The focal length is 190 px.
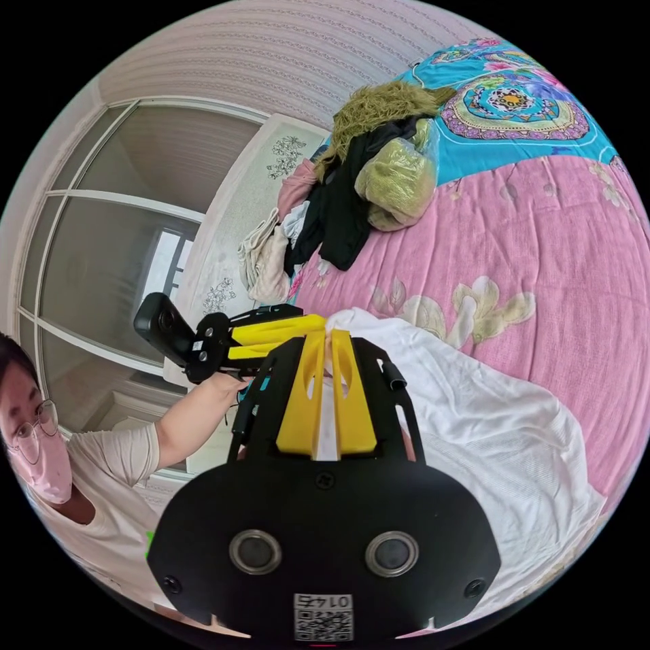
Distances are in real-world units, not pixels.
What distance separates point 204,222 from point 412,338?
115.1 centimetres

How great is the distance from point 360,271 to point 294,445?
32.0 cm

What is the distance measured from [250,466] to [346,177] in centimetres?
41.2

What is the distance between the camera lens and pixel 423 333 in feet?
0.615

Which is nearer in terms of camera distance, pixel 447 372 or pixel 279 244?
pixel 447 372

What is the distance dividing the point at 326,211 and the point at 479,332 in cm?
43.8

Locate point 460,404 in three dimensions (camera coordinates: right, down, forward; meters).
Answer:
(0.125, 0.072, 0.140)

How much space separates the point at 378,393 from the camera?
0.244 ft

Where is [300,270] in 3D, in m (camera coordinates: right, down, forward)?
(-0.089, -0.200, 0.687)

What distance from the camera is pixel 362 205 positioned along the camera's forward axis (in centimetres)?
28.7

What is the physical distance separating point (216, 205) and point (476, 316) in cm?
122.0

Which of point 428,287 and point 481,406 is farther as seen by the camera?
point 428,287

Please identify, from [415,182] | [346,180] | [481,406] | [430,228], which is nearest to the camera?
[481,406]

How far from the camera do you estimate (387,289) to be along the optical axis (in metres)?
0.264

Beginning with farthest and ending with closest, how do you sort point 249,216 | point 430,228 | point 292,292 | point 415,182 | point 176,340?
point 249,216 → point 292,292 → point 430,228 → point 415,182 → point 176,340

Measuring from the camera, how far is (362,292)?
0.313 meters

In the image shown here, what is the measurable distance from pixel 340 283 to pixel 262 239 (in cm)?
45.4

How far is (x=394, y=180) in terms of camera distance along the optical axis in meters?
0.188

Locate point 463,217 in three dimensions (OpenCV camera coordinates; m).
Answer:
(0.167, -0.131, 0.173)

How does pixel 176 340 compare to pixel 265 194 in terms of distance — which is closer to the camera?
pixel 176 340

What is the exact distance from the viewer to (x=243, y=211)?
90.5 centimetres

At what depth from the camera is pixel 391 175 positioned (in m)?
0.186

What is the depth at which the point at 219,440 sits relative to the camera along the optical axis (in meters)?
1.170
